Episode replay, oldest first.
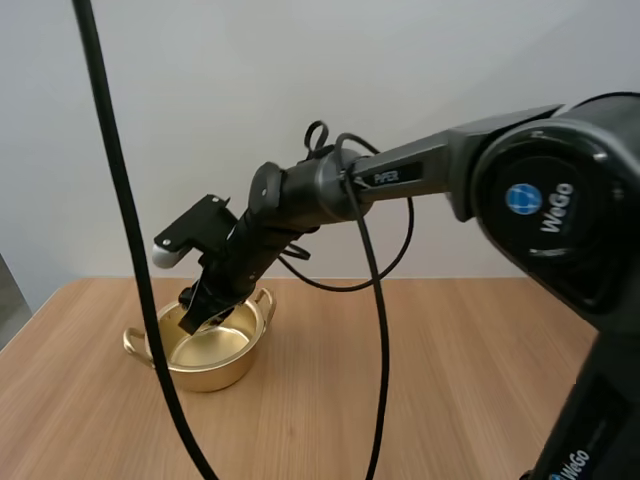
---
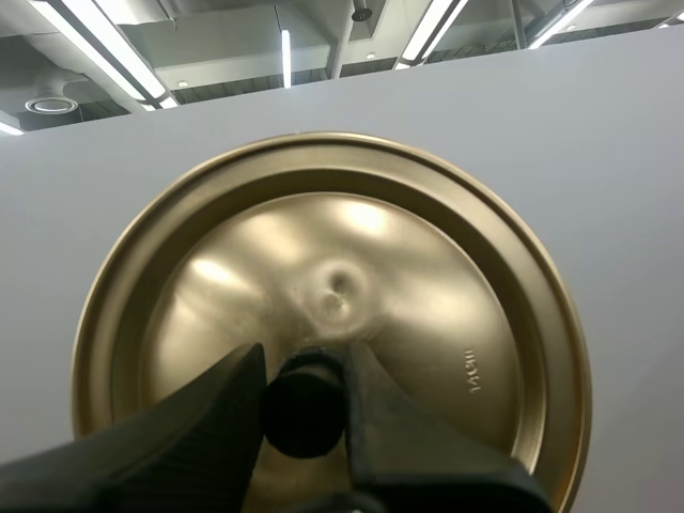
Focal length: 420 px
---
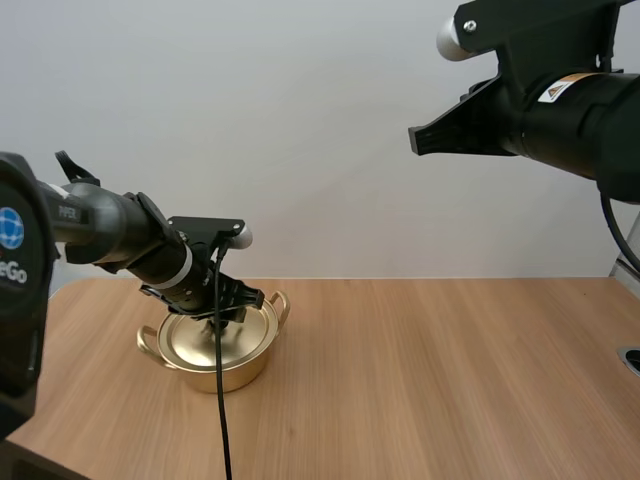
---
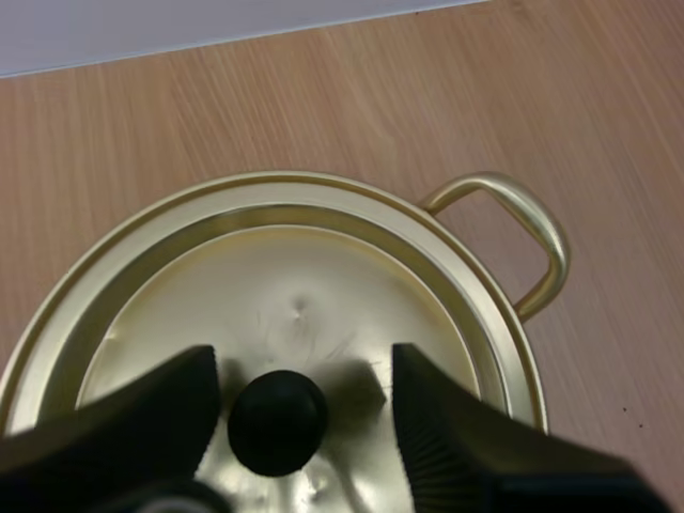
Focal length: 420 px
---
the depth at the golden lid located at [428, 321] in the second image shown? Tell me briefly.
Roughly 0.159 m from the viewpoint.
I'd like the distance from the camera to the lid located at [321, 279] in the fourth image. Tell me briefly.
Maybe 0.142 m.
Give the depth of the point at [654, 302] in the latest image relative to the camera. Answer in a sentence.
The point at [654, 302] in the latest image sits about 0.225 m away.
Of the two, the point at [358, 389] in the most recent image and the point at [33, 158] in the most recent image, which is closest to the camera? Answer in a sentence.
It's the point at [358, 389] in the most recent image.
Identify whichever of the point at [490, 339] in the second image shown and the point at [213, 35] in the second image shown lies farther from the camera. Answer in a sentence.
That would be the point at [213, 35] in the second image shown.
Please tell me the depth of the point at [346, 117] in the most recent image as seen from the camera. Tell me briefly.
Estimated at 0.236 m.
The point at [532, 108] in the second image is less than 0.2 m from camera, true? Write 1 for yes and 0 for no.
0
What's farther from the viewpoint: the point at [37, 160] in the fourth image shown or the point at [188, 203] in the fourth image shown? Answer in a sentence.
The more distant is the point at [37, 160] in the fourth image shown.
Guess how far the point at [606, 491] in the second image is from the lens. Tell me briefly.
About 0.481 m.
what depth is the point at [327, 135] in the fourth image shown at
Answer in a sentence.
I'd say 0.232 m.
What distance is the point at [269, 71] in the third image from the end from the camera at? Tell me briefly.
Depth: 2.460 m.
